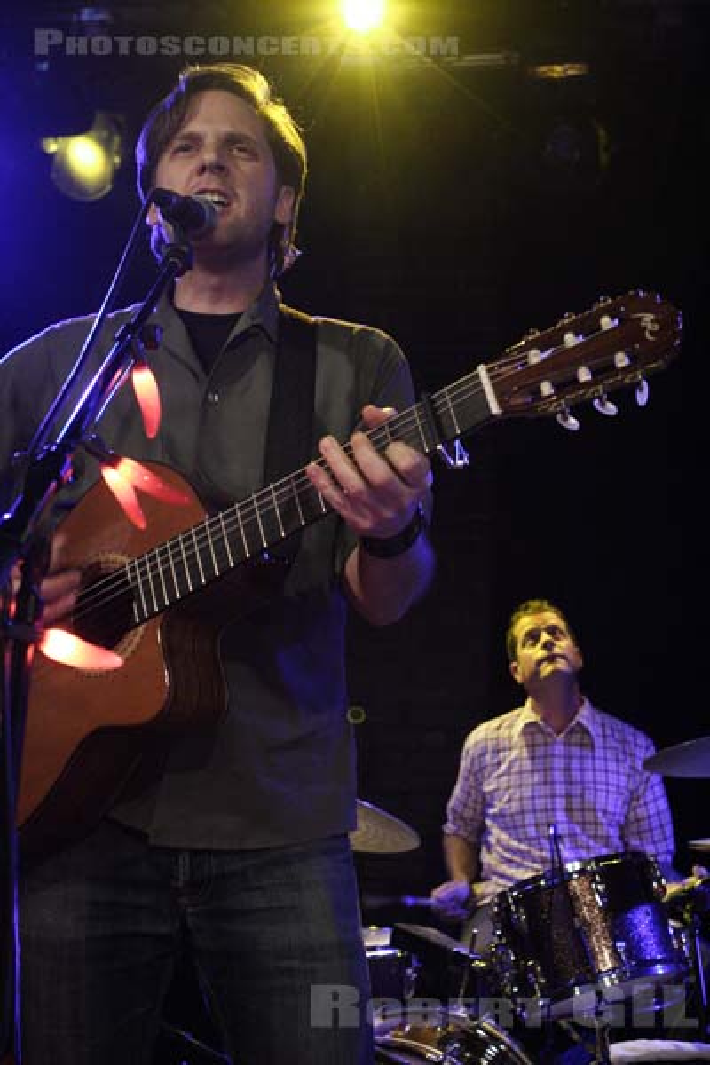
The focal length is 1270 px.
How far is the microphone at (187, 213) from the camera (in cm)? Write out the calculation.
Edge pixels: (150, 200), (216, 214)
Actual size across the line of sight ≈ 11.9 cm
Apparent size = √((216 - 150)² + (214 - 200)²) = 67 px
Depth = focal length · actual size / apparent size = 1270 · 11.9 / 67 = 225.6 cm
